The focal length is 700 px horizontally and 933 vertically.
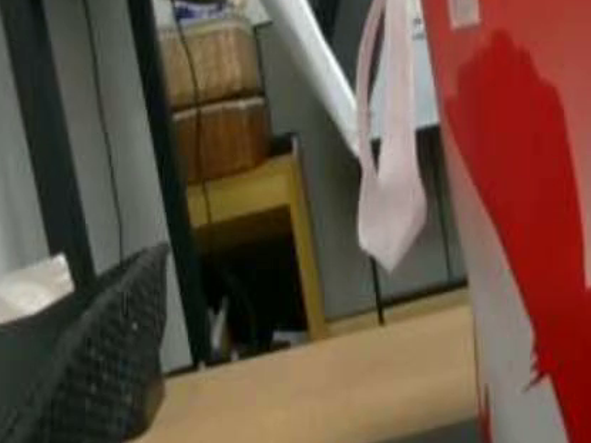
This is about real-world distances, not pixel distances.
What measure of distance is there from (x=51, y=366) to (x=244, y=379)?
70.0cm

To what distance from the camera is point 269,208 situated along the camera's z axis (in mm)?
2315

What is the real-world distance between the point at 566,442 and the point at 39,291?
0.566m

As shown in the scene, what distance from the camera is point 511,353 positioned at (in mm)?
308

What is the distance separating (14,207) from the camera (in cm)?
97.8

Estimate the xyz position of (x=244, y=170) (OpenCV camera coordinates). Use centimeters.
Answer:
(-16.0, -12.6, 238.0)

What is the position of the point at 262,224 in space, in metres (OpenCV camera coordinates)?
(-0.100, 0.010, 2.416)

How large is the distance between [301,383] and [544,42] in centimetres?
53.3

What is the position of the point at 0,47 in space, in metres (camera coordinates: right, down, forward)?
(-0.389, -0.174, 1.002)

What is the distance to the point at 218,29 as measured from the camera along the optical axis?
94.31 inches

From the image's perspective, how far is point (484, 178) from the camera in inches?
11.44

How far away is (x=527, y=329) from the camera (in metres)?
0.284

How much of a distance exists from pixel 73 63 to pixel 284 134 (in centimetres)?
161.5

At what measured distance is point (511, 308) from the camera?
0.295 meters

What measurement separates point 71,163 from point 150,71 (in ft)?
1.398

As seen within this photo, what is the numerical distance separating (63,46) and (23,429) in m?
1.029

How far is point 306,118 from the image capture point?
104.02 inches

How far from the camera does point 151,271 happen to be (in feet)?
0.394
